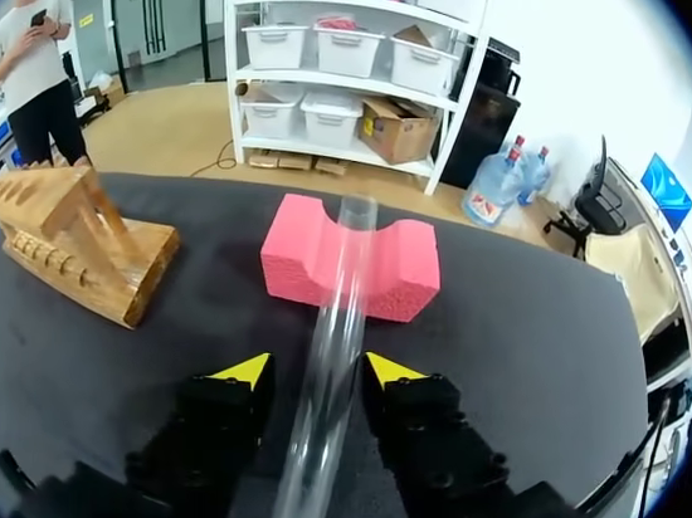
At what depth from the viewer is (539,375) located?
0.13m

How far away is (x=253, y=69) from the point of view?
0.98 m

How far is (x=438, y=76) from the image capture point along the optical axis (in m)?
0.92

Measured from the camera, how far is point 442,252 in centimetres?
18.2

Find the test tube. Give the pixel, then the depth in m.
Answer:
[332,332], 0.104 m

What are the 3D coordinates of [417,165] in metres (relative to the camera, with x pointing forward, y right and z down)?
(1.387, 0.402, -0.521)

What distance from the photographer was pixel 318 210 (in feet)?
0.43

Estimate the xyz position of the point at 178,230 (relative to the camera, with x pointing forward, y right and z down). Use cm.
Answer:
(15.5, -11.4, -2.0)

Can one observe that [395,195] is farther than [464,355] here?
Yes

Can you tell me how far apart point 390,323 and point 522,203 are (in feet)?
6.61

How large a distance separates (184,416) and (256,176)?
1.48 meters

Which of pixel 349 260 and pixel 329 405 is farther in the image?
pixel 349 260

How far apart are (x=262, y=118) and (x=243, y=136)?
0.578ft

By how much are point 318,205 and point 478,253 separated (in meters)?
0.13

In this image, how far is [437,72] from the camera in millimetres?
907

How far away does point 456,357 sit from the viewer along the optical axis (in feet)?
0.44

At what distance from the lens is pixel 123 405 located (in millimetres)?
84

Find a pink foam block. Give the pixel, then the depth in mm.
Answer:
[295,252], 114 mm

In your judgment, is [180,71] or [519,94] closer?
[519,94]
